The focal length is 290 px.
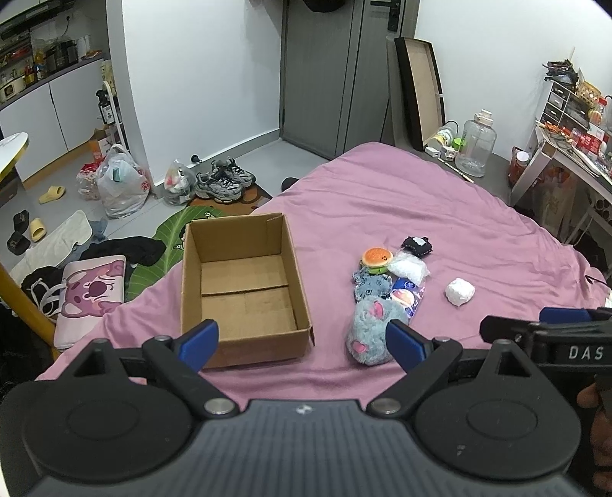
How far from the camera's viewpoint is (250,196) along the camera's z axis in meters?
1.32

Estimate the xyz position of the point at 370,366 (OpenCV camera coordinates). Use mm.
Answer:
(89, 147, 352)

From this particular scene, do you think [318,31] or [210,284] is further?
[318,31]

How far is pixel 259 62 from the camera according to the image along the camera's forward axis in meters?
1.30

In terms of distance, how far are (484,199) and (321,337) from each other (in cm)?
57.6

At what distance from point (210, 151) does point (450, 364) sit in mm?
1581

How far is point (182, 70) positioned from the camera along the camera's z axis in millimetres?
1010

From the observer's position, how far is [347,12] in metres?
0.98

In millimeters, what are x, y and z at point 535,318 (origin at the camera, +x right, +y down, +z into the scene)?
(432, 117, 391)

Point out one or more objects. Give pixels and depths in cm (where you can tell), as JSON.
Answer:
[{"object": "desk", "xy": [564, 156]}, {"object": "white wad", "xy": [459, 291], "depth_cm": 40.8}, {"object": "burger toy", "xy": [378, 259], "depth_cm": 46.1}, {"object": "blue packet", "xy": [407, 298], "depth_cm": 41.4}, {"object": "black pouch", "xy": [417, 245], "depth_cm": 50.1}, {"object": "grey fluffy plush", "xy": [369, 331], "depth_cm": 33.8}]

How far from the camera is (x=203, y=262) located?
1.529 ft

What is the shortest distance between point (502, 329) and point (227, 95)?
1538 millimetres

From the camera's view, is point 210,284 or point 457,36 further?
point 457,36

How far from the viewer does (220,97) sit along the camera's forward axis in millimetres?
1262

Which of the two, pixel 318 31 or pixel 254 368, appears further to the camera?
pixel 318 31

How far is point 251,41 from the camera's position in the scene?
3.828ft

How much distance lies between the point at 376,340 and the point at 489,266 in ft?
1.09

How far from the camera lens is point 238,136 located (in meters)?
1.52
